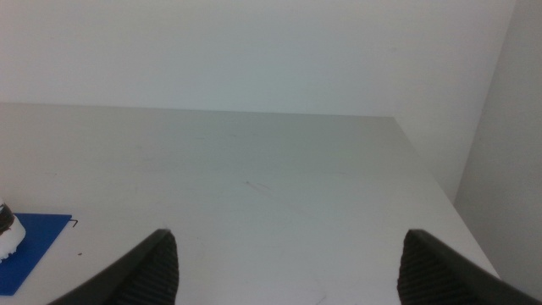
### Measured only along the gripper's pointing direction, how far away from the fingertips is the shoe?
Approximately 189 millimetres.

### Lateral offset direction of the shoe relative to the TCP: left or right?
From what I can see, left.

